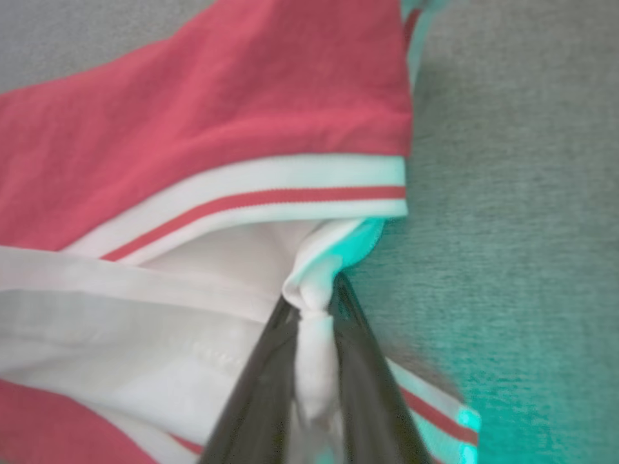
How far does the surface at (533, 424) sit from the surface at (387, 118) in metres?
approximately 0.089 m

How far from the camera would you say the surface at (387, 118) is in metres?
approximately 0.088 m

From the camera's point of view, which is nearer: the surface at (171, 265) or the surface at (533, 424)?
the surface at (533, 424)

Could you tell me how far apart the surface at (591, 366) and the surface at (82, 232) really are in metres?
approximately 0.156 m

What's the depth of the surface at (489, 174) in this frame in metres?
approximately 0.092 m

